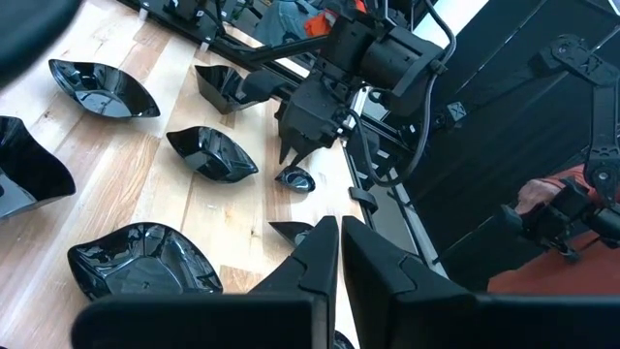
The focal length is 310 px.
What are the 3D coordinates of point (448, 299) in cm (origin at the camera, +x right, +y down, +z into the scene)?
(1.8, 1.6, 4.0)

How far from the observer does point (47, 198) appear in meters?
0.229

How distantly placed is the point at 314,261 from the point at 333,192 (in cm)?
44.4

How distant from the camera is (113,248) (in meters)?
0.236

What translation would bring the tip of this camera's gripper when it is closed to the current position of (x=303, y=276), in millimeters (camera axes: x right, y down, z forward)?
(-12, 1, -46)

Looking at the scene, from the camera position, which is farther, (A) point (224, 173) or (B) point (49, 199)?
(A) point (224, 173)

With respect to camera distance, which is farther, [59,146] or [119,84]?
[119,84]

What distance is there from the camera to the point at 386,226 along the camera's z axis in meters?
2.230

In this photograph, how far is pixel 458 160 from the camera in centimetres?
232.5

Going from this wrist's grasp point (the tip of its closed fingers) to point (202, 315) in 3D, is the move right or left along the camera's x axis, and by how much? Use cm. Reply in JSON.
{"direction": "left", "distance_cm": 2.2}

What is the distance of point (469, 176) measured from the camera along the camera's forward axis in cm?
221.0

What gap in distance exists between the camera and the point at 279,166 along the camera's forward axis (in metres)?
0.477

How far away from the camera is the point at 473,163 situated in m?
2.217

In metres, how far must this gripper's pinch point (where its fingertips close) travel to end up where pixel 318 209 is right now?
0.350

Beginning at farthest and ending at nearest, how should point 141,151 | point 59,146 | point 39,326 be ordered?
point 141,151 > point 59,146 > point 39,326

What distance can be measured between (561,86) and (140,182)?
2345mm

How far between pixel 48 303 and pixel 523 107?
244.9 cm

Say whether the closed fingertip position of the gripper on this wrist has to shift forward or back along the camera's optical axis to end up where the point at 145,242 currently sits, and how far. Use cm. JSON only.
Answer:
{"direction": "forward", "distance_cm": 13.8}

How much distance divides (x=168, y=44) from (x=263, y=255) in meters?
0.406

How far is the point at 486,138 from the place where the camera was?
7.146ft

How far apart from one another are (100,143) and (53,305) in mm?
168

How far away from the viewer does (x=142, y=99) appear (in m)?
0.363

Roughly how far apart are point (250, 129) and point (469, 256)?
2.008 meters

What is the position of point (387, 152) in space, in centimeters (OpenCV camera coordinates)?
(19.5, -6.4, 80.9)

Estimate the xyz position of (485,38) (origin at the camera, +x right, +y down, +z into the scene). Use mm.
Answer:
(1333, -1068, 2383)

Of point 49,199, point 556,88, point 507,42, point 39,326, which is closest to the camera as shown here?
point 39,326

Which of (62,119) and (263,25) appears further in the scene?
(263,25)
